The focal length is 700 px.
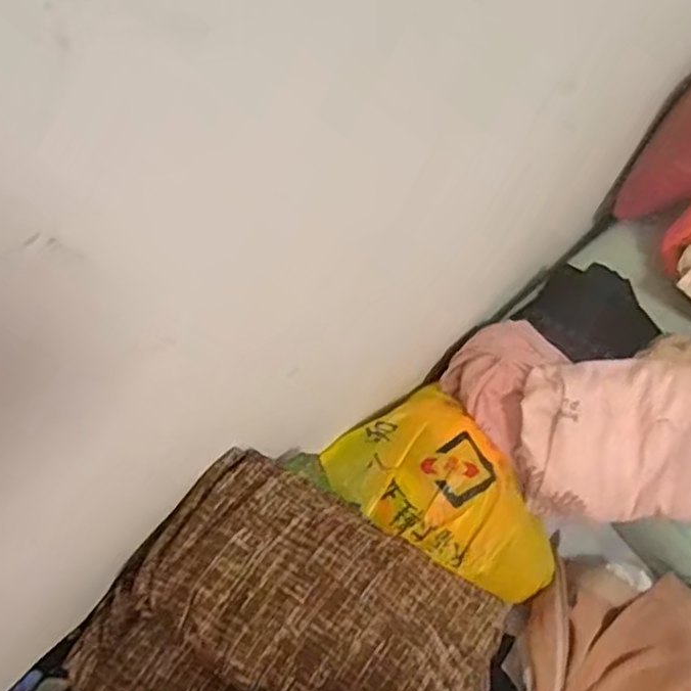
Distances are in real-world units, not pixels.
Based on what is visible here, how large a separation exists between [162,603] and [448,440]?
0.347 m

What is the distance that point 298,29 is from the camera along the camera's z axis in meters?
0.535

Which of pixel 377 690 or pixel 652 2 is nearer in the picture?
pixel 377 690

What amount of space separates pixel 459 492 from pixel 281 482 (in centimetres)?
23.2

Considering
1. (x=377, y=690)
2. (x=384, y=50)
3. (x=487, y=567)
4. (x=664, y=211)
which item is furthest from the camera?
(x=664, y=211)

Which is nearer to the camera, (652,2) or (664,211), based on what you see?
(652,2)

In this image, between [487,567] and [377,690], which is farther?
[487,567]

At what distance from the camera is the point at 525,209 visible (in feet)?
2.471

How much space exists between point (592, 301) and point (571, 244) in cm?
10.5

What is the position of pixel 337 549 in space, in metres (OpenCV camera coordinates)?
(-0.005, 0.137, 0.449)

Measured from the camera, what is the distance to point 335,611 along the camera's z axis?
1.376 feet

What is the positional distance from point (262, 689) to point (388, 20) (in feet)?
1.586

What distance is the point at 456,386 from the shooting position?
75.0cm

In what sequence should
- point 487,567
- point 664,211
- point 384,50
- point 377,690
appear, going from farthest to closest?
point 664,211 → point 487,567 → point 384,50 → point 377,690

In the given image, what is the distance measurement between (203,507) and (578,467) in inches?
15.60

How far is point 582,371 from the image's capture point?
707 mm

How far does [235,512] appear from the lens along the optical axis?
0.462 metres

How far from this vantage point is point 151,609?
0.435 m

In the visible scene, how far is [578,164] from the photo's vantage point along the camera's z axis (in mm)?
763

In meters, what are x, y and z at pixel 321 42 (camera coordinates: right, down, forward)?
(-0.016, -0.211, 0.550)

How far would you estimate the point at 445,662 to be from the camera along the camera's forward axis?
430 mm

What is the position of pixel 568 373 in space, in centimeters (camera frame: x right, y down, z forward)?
(22.5, 3.2, 70.3)

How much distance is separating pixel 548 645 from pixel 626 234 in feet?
1.570
